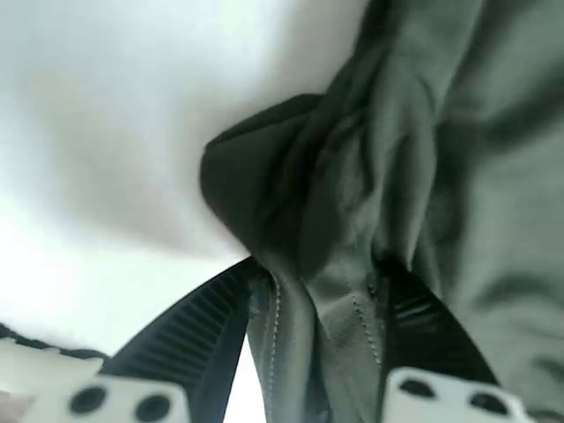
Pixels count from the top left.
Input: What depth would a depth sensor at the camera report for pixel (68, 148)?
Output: Pixel (68, 148) sits about 0.104 m away.
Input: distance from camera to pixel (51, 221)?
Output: Approximately 0.115 m.
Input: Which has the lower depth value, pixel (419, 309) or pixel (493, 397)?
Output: Pixel (493, 397), it seems.
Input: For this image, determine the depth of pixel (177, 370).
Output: Somewhere near 0.083 m.
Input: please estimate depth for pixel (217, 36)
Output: About 0.090 m.
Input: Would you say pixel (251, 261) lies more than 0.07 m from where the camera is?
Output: yes
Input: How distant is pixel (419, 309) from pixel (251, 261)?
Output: Best guess: 0.049 m.
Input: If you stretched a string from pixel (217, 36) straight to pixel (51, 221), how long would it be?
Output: Just about 0.072 m.
